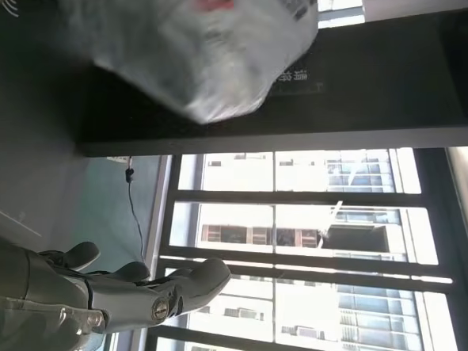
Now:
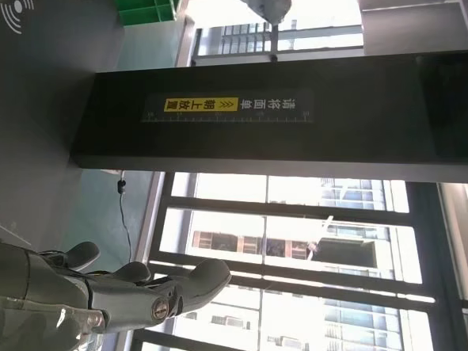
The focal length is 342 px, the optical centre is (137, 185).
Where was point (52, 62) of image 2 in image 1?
[52, 46]
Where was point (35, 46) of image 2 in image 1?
[33, 29]
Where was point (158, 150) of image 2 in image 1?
[165, 132]
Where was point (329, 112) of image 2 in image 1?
[343, 81]
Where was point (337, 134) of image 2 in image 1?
[353, 102]
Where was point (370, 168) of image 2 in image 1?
[390, 135]
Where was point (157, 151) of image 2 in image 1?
[163, 133]
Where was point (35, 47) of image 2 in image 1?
[33, 31]
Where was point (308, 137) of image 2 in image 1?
[322, 108]
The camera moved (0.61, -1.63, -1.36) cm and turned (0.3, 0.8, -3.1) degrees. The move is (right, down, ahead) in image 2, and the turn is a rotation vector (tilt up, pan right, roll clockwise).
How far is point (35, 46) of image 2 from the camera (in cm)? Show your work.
In image 1: (33, 29)
Lens distortion: small
With the camera's turn undone = (33, 29) rotated by (-0.3, -0.8, 3.1) degrees = (37, 25)
Disparity in y = 25 - 46 = -21 px
Pixels from centre = 25 - 185 = -160 px
Depth = (focal length * move down - pixels from centre * move ahead) / disparity = (342 * (-1.63) - (-160) * (-1.36)) / (-21) = (-557.46 - 217.6) / (-21) = -775.06 / (-21) = 36.9 cm
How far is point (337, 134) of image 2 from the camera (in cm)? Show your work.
In image 1: (353, 102)
Lens distortion: small
With the camera's turn undone = (353, 102) rotated by (-0.3, -0.8, 3.1) degrees = (350, 116)
Disparity in y = 116 - 134 = -18 px
Pixels from centre = 116 - 185 = -69 px
Depth = (focal length * move down - pixels from centre * move ahead) / disparity = (342 * (-1.63) - (-69) * (-1.36)) / (-18) = (-557.46 - 93.84) / (-18) = -651.3 / (-18) = 36.2 cm
